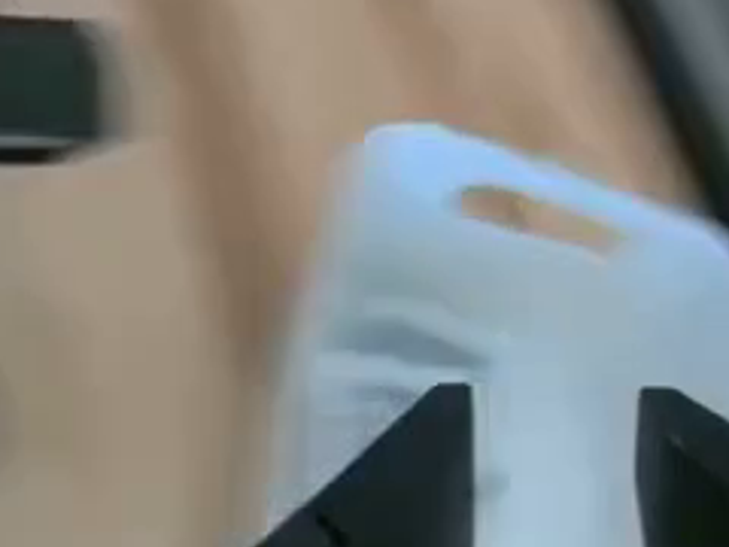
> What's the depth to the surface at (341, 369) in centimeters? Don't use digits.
thirty centimetres
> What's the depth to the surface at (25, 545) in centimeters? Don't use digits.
twenty-six centimetres
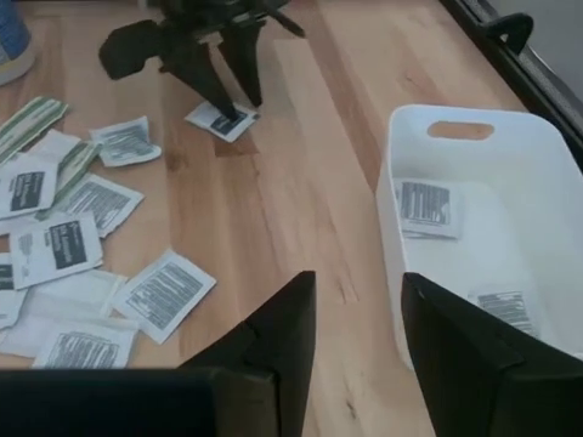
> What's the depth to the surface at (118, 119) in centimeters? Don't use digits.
thirty-nine centimetres
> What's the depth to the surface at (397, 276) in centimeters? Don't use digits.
twenty-six centimetres
